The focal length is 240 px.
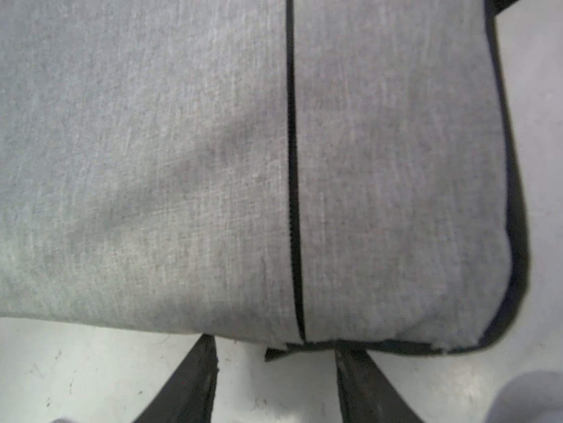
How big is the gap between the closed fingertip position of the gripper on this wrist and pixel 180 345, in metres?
0.057

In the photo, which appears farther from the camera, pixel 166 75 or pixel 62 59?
pixel 62 59

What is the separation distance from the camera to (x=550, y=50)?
0.093 metres

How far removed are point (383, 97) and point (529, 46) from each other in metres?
0.072

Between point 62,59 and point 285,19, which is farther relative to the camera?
point 62,59

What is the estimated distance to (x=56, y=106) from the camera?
109 mm

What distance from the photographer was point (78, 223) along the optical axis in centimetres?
9.5

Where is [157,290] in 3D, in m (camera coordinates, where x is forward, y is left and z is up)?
(0.089, 0.047, -0.028)

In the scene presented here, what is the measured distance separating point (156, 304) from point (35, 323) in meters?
0.133

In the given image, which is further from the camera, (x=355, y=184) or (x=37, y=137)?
(x=37, y=137)

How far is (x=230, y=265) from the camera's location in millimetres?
82

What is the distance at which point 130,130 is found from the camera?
0.093 m

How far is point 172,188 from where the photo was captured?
3.39 inches

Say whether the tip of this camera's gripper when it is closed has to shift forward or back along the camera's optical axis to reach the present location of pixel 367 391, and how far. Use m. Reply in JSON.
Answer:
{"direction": "back", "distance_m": 0.028}

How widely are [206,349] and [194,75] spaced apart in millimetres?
94

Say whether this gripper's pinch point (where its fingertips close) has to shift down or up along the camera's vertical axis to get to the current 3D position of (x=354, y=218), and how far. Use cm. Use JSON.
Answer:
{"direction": "up", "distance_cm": 4.8}

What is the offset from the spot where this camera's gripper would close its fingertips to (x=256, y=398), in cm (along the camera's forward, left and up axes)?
(1.1, 0.9, -2.8)

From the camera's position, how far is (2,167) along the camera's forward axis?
0.112 metres

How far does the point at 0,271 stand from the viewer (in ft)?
0.356

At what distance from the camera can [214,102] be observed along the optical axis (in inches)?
3.33

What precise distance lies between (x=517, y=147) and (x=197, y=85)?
0.403 feet

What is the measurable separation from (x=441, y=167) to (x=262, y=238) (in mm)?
60

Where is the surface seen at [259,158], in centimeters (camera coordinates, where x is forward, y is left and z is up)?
(8.1, 0.8, 1.7)

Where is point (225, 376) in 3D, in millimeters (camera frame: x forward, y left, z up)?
(111, 27, -73)

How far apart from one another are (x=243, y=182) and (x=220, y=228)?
17 mm
